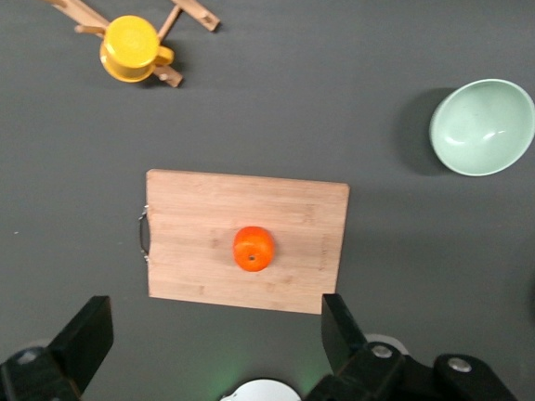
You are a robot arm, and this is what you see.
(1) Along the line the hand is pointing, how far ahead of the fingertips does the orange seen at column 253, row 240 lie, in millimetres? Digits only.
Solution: 392
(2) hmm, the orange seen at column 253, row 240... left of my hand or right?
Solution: right
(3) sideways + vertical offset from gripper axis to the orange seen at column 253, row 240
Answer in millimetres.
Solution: right: 29 / down: 64
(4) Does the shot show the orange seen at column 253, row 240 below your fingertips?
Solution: no
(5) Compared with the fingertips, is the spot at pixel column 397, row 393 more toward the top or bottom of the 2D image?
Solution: bottom
